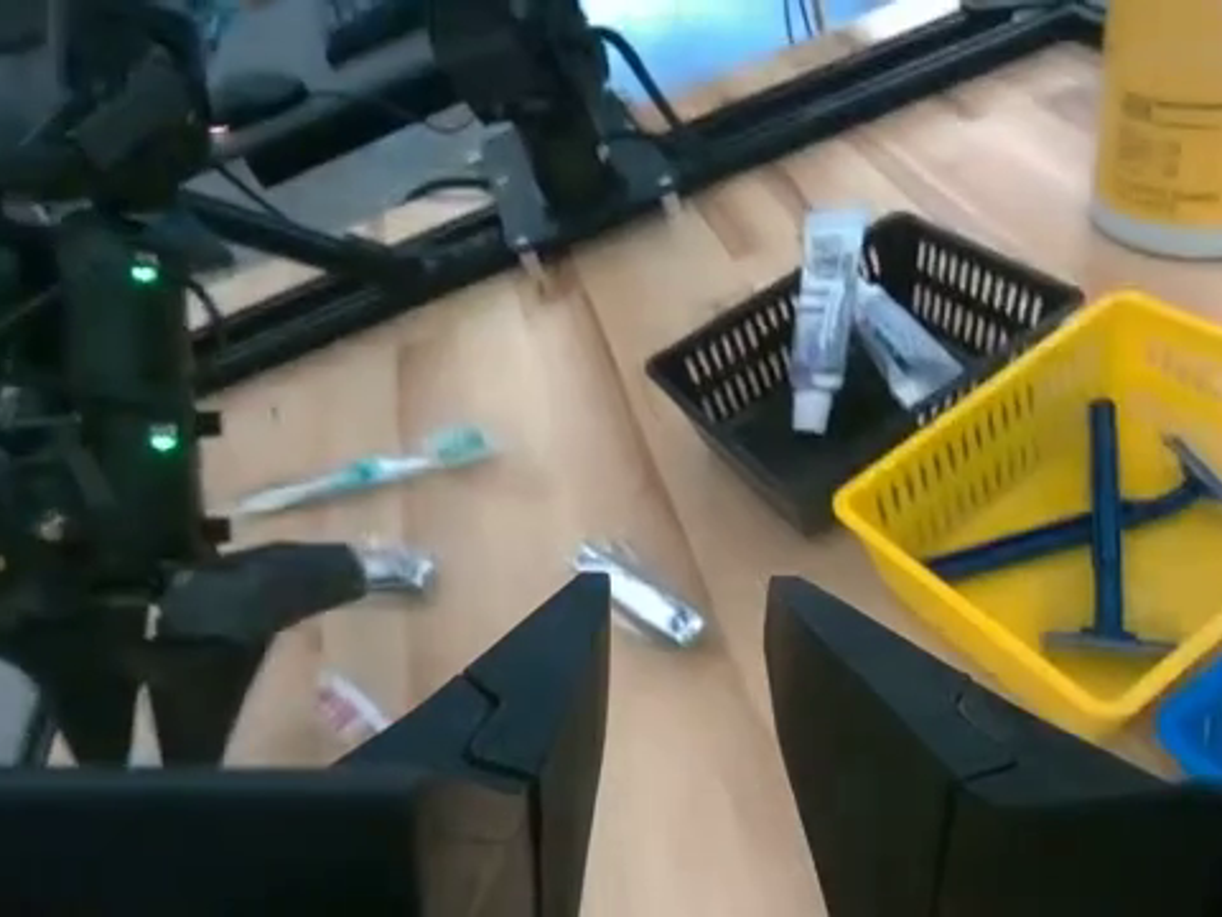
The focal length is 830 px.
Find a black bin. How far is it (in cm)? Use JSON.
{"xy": [983, 301], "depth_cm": 37.9}
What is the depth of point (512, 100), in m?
0.52
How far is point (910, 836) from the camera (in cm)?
6.6
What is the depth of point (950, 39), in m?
0.61
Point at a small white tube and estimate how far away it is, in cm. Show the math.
Position in the image: (831, 238)
Endpoints: (806, 432), (837, 213)
Apparent size = √((837 − 806)² + (432 − 213)²) = 221 px
True size ≈ 10.1 cm
Depth = focal length × true size ÷ apparent size = 830 × 10.1 ÷ 221 = 37.9 cm
